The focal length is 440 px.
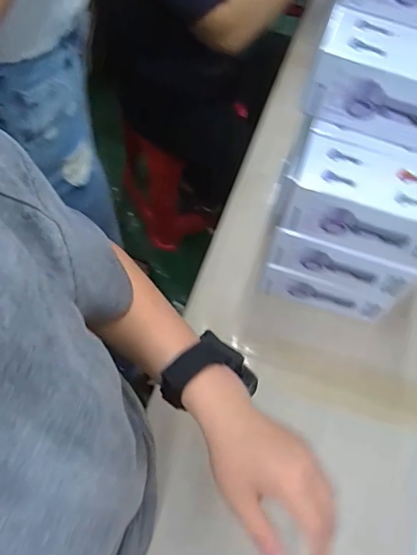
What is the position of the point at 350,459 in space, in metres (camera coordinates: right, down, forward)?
(0.172, 0.220, 0.499)

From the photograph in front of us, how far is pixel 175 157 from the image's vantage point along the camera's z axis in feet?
4.432

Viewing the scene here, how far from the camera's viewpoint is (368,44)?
390mm

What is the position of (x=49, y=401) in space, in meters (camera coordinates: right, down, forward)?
(-0.068, 0.055, 0.196)

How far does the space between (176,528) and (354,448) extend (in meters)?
0.223

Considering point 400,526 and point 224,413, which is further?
point 400,526

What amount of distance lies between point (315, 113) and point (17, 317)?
367 millimetres

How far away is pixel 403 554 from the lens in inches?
17.48

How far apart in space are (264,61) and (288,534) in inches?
40.74

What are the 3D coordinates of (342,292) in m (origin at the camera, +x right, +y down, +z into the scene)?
(0.167, 0.019, 0.520)

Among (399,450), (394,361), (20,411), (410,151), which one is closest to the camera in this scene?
(20,411)

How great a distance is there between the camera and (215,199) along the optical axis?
4.601 feet

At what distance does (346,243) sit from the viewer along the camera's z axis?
1.466 feet

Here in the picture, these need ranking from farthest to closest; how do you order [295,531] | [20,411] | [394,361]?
[394,361], [295,531], [20,411]

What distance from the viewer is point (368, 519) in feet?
1.536

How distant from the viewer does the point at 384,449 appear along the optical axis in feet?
1.617

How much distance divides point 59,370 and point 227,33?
102.5 cm

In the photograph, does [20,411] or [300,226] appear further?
[300,226]

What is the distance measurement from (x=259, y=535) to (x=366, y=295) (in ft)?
1.035

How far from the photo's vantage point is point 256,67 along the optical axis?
107.9cm

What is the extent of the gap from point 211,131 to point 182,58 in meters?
0.200

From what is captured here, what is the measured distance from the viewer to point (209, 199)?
1411 mm
